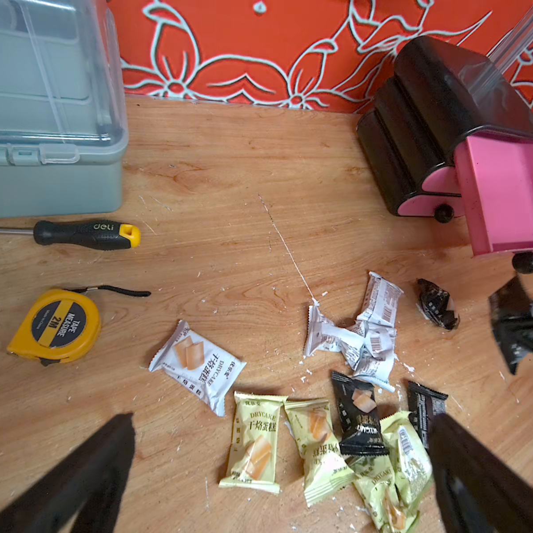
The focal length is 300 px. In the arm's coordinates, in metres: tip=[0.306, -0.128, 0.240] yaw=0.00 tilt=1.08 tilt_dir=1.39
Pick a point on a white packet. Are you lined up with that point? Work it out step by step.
White packet: pixel (194, 361)
Where the gripper would land, going straight down: (198, 453)
Offset right in the image ≈ -0.016 m
Offset up in the image ≈ 0.072 m
Image right, in the arm's axes = (cos(yaw), sin(yaw)) = (cos(0.00), sin(0.00)) = (1.000, 0.000)
Image up, in the arm's axes = (-sin(yaw), cos(yaw)) = (0.000, 1.000)
Move = offset right × image right + offset up × image up = -0.016 × (1.000, 0.000) + 0.072 × (0.000, 1.000) = (-0.016, 0.072) m
Goal = tip + move = (0.306, -0.128) + (-0.016, 0.072) = (0.290, -0.056) m
Length of the move = √((-0.016)² + 0.072²) = 0.074 m
Lined up (within 0.02 m)? 0.074 ≥ 0.02, so no
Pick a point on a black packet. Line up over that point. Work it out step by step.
Black packet: pixel (360, 424)
Where the gripper would land, going straight down: (198, 453)
Offset right in the image ≈ 0.156 m
Offset up in the image ≈ 0.025 m
Image right, in the arm's axes = (cos(yaw), sin(yaw)) = (cos(0.00), sin(0.00)) = (1.000, 0.000)
Image up, in the arm's axes = (-sin(yaw), cos(yaw)) = (0.000, 1.000)
Move = offset right × image right + offset up × image up = 0.156 × (1.000, 0.000) + 0.025 × (0.000, 1.000) = (0.156, 0.025) m
Goal = tip + move = (0.306, -0.128) + (0.156, 0.025) = (0.462, -0.103) m
Length of the move = √(0.156² + 0.025²) = 0.158 m
Already lined up (within 0.02 m)? 0.158 ≥ 0.02, so no
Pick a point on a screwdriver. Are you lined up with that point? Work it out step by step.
Screwdriver: pixel (93, 234)
Where the gripper would land, going straight down: (198, 453)
Offset right in the image ≈ -0.138 m
Offset up in the image ≈ 0.183 m
Image right, in the arm's axes = (cos(yaw), sin(yaw)) = (cos(0.00), sin(0.00)) = (1.000, 0.000)
Image up, in the arm's axes = (-sin(yaw), cos(yaw)) = (0.000, 1.000)
Move = offset right × image right + offset up × image up = -0.138 × (1.000, 0.000) + 0.183 × (0.000, 1.000) = (-0.138, 0.183) m
Goal = tip + move = (0.306, -0.128) + (-0.138, 0.183) = (0.168, 0.055) m
Length of the move = √((-0.138)² + 0.183²) = 0.229 m
Lined up (within 0.02 m)? 0.229 ≥ 0.02, so no
